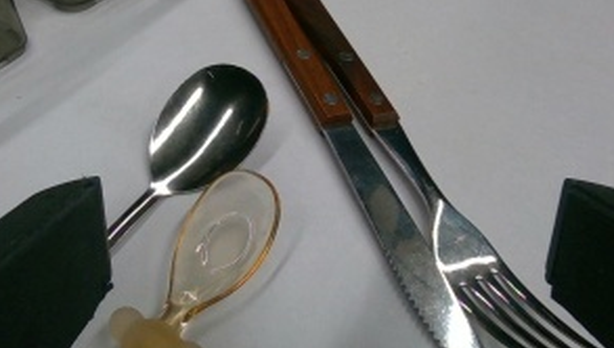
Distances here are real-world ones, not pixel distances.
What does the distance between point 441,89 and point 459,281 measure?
96 millimetres

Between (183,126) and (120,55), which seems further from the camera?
(120,55)

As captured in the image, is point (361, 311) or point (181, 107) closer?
point (361, 311)

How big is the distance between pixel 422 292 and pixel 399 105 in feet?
0.28

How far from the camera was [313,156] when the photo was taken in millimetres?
173

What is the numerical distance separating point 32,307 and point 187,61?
15.0cm

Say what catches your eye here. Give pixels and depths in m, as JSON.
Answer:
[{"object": "wood-handled knife", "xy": [304, 70], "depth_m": 0.187}, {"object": "amber plastic spoon", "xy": [221, 227], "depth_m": 0.148}, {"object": "metal spoon", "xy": [204, 126], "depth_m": 0.157}, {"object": "matching fork", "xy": [472, 279], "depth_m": 0.148}]

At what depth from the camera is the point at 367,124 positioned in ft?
0.59

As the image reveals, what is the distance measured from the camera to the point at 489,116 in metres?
0.20

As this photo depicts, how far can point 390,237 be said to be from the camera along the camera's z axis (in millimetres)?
152

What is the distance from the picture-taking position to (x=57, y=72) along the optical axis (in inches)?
6.99

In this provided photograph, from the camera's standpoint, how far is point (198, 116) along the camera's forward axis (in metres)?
0.16

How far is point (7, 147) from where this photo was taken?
15.3 cm

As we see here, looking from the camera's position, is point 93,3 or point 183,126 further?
point 93,3

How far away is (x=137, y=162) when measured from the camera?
0.16m

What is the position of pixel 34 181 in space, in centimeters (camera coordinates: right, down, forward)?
(-9.1, 0.2, 14.7)

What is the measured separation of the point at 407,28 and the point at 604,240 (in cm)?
18.0

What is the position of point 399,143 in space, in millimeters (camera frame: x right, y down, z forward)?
(35, -12, 176)
